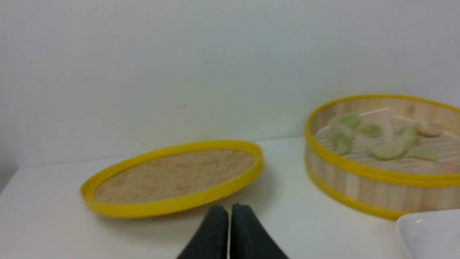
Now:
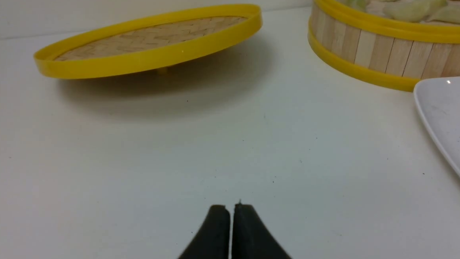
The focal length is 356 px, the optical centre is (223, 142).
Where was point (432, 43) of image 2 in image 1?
[406, 187]
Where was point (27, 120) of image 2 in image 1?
[69, 248]
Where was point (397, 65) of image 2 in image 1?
[380, 200]
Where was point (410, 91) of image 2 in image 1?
[394, 222]
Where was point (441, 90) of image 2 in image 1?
[419, 224]
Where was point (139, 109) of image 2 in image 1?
[163, 237]
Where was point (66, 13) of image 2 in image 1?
[103, 144]
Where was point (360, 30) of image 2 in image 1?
[346, 171]
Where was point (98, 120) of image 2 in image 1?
[129, 248]
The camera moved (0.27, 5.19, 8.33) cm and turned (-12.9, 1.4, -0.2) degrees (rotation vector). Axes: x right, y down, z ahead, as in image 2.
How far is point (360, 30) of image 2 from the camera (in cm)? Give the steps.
In image 1: (346, 171)
Lens distortion: small
Corrected for the turn = (346, 171) rotated by (12.9, -1.4, 0.2) degrees = (337, 91)
Parallax in y = 91 - 30 = 61 px
Pixels from centre = 91 - 142 = -51 px
Depth = (focal length * move down - pixels from centre * move ahead) / parallax = (356 * 5.19 - (-51) * 8.33) / 61 = (1847.64 - (-424.83)) / 61 = 2272.47 / 61 = 37.3 cm
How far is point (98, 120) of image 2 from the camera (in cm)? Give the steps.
In image 1: (129, 248)
Lens distortion: small
Corrected for the turn = (129, 248) rotated by (12.9, -1.4, 0.2) degrees = (123, 165)
Parallax in y = 165 - 120 = 45 px
Pixels from centre = 165 - 142 = 23 px
Depth = (focal length * move down - pixels from centre * move ahead) / parallax = (356 * 5.19 - 23 * 8.33) / 45 = (1847.64 - 191.59) / 45 = 1656.05 / 45 = 36.8 cm
